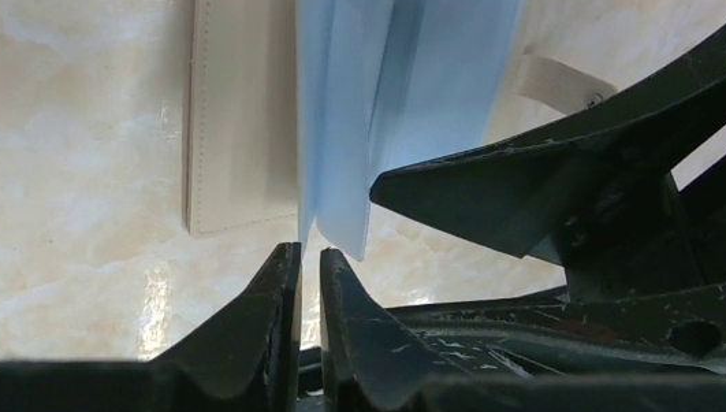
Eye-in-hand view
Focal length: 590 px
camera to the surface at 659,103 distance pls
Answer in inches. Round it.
7 inches.
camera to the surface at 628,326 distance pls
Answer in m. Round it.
0.14 metres.
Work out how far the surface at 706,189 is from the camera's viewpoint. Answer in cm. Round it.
19 centimetres.
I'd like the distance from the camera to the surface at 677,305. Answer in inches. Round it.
5 inches.
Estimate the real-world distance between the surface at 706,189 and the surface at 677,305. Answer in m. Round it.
0.07 metres.
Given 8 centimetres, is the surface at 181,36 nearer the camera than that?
No.
